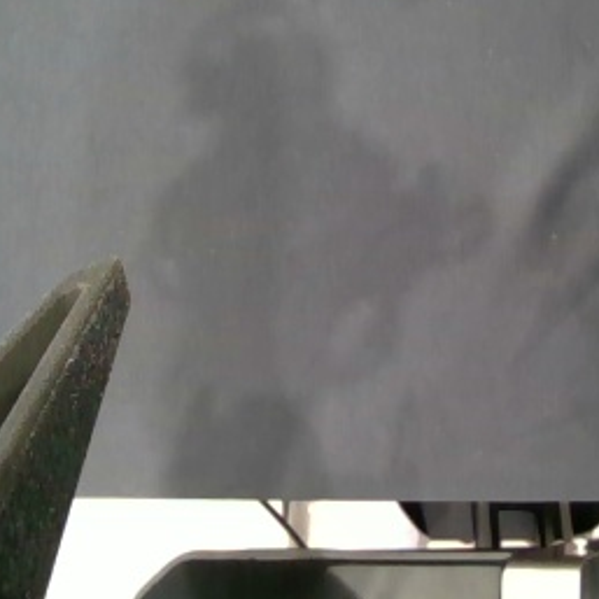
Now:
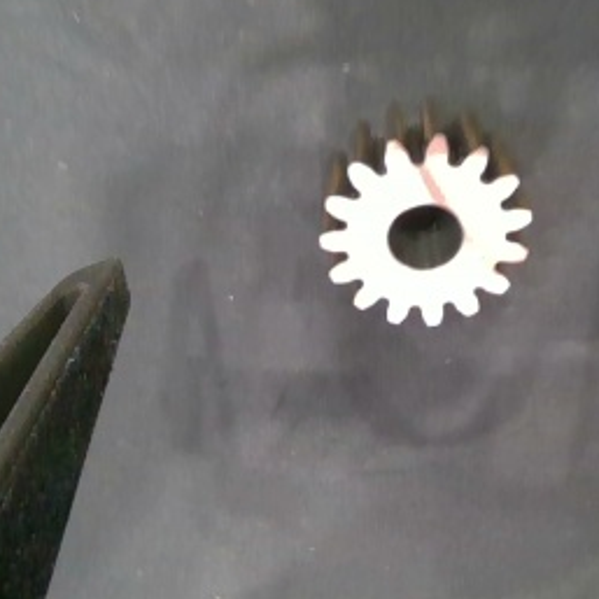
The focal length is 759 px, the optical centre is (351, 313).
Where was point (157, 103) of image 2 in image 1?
[554, 130]
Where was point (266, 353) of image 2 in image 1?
[564, 270]
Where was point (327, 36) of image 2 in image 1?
out of view
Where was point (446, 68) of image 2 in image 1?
out of view
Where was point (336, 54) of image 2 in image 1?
out of view
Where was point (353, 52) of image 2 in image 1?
out of view
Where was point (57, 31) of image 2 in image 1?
[522, 92]
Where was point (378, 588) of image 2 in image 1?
[580, 445]
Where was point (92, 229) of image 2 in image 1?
[502, 190]
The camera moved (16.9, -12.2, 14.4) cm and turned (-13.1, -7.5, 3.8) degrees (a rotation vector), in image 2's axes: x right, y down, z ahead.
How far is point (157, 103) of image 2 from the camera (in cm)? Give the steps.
In image 1: (554, 130)
Lens distortion: small
With the camera's turn undone = (554, 130) rotated by (13.1, 7.5, -3.8) degrees = (669, -101)
Disparity in x = 669 − 157 = 512 px
Pixels from centre = 669 − 351 = 318 px
Depth = (focal length × move right − pixels from centre × move ahead) ÷ disparity = (759 × 16.9 − 318 × 14.4) ÷ 512 = (12827.1 − 4579.2) ÷ 512 = 8247.9 ÷ 512 = 16.1 cm
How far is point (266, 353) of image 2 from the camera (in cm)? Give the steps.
In image 1: (564, 270)
Lens distortion: small
With the camera's turn undone = (564, 270) rotated by (13.1, 7.5, -3.8) degrees = (679, 65)
Disparity in x = 679 − 266 = 413 px
Pixels from centre = 679 − 351 = 328 px
Depth = (focal length × move right − pixels from centre × move ahead) ÷ disparity = (759 × 16.9 − 328 × 14.4) ÷ 413 = (12827.1 − 4723.2) ÷ 413 = 8103.9 ÷ 413 = 19.6 cm
